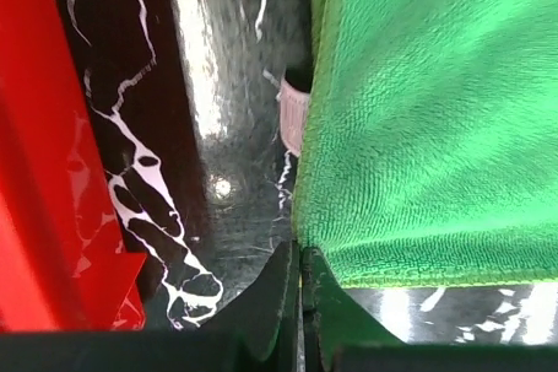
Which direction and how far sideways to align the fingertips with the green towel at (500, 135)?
Right by 6.8 centimetres
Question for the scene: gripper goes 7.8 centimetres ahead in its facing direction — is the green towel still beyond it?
No
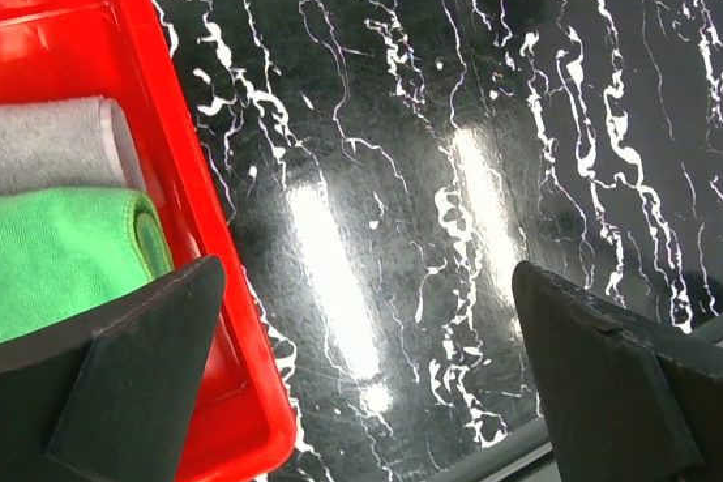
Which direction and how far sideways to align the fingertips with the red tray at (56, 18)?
Left by 18.3 centimetres
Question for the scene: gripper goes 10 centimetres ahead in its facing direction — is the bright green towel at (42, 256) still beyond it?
No
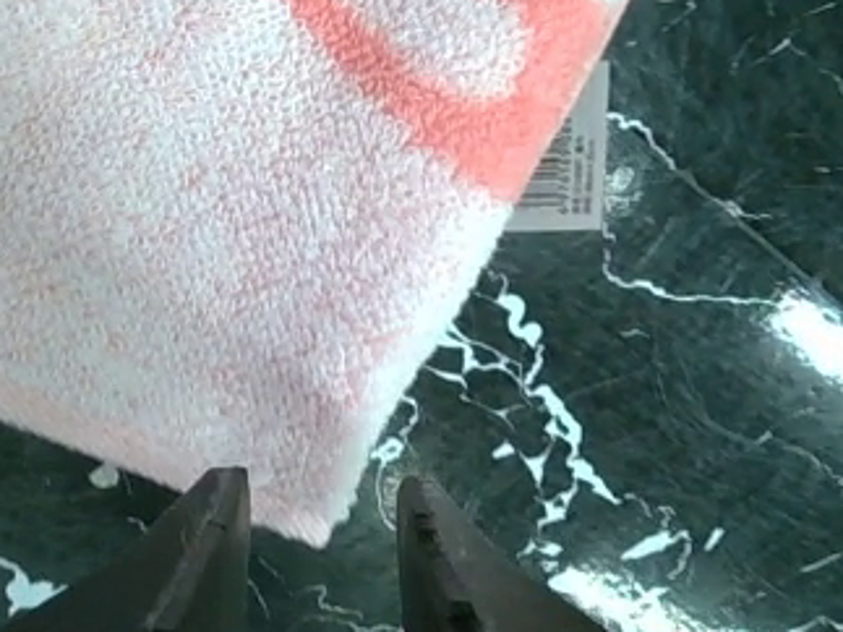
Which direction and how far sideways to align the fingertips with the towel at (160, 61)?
Left by 2.5 centimetres
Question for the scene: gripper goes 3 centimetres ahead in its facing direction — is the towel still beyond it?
Yes
